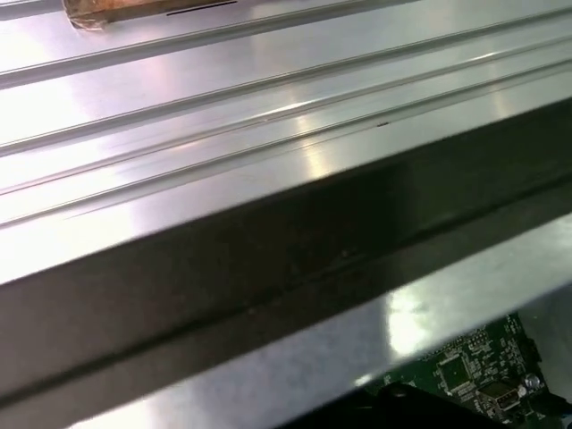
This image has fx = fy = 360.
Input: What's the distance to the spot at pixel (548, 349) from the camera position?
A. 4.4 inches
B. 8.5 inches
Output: B.
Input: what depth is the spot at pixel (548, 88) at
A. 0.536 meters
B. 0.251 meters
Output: B.
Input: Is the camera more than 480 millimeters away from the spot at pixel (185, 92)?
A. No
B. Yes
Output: A.
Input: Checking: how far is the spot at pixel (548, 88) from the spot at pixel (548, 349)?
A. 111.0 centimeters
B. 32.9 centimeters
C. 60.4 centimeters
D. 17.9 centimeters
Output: D.
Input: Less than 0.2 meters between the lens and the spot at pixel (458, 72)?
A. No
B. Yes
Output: A.
